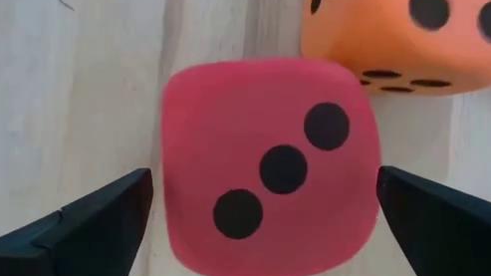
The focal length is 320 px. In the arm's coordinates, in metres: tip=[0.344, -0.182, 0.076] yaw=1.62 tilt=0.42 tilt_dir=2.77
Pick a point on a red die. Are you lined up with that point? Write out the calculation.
Red die: pixel (269, 163)
Where the gripper would land: (261, 177)
Gap right in the picture ≈ 0.003 m
Gap up in the picture ≈ 0.005 m
Picture right, in the arm's axes = (cos(yaw), sin(yaw)) = (cos(1.62), sin(1.62)) = (-0.049, 0.999)
Picture up, in the arm's axes = (-sin(yaw), cos(yaw)) = (-0.999, -0.049)
Move = gap right · picture right + gap up · picture up = 0.003 · (-0.049, 0.999) + 0.005 · (-0.999, -0.049) = (-0.005, 0.003) m
Goal = tip + move = (0.344, -0.182) + (-0.005, 0.003) = (0.339, -0.179) m
Length of the move = √((-0.005)² + 0.003²) = 0.006 m
Lined up (within 0.02 m)? 0.006 < 0.02, so yes
